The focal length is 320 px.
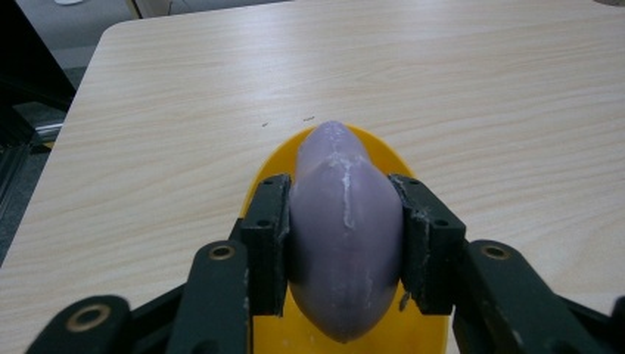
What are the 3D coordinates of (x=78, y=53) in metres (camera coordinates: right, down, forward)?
(-1.411, -0.745, 1.913)

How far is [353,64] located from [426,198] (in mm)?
232

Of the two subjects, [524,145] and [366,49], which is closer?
[524,145]

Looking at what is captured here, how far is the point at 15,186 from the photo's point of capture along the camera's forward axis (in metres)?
1.176

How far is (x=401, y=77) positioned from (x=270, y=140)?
0.132m

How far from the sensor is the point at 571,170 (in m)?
0.210

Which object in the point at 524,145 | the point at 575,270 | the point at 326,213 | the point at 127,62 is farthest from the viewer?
the point at 127,62

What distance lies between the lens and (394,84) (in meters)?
0.271

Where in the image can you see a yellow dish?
(279, 164)

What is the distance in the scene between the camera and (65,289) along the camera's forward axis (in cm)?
16.6

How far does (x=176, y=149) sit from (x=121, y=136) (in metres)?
0.048

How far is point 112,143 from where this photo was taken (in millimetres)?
234

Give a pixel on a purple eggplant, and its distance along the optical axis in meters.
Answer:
(344, 236), 0.071 meters

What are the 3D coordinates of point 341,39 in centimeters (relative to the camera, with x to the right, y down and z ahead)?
(2.9, -13.9, 32.1)

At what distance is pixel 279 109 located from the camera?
25.4cm

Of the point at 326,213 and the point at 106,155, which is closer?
the point at 326,213

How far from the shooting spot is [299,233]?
8.0cm

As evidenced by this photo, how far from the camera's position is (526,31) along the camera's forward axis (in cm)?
32.3

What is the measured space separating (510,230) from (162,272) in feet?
0.642
